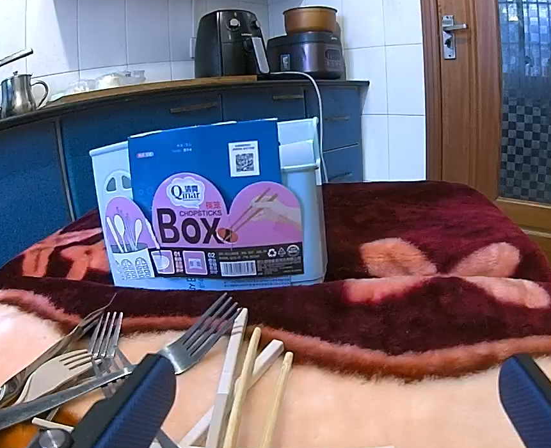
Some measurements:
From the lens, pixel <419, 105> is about 1462 mm away.
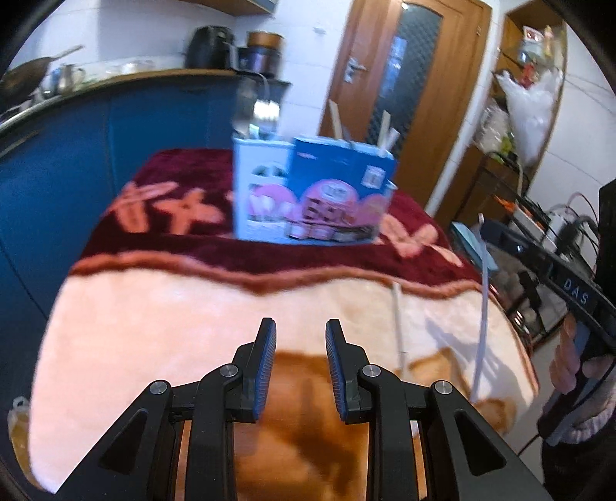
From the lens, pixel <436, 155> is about 1247 mm away.
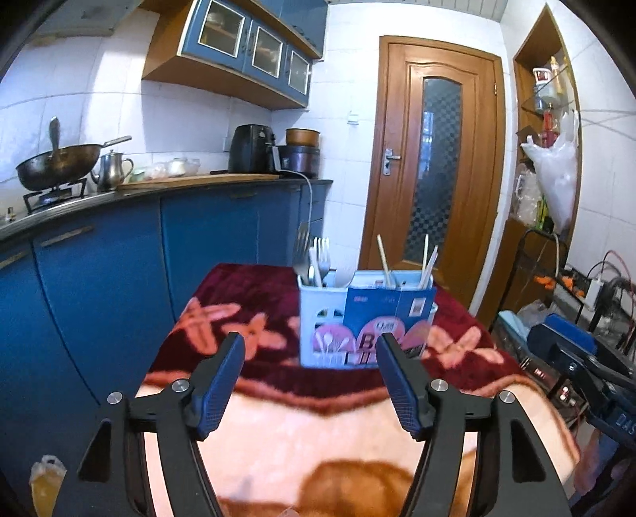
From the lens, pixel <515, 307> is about 668 mm away.
